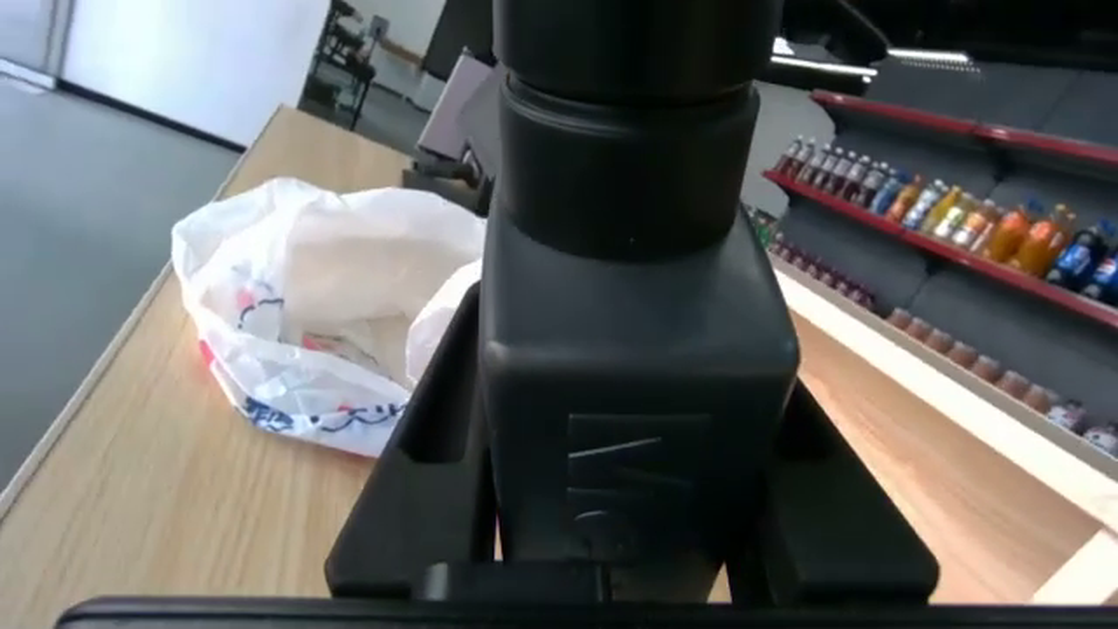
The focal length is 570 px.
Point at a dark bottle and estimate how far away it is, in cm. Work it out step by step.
Position in the image: (1076, 262)
Opposite edges: (1061, 286), (1105, 221)
Apparent size = √((1105 - 1061)² + (286 - 221)²) = 78 px
Real size ≈ 21.1 cm
Distance = focal length × real size / apparent size = 570 × 21.1 / 78 = 154.2 cm
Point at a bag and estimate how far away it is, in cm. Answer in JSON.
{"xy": [311, 268], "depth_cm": 39.9}
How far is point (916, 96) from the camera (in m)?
2.16
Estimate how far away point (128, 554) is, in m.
0.22
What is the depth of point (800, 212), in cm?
250.9
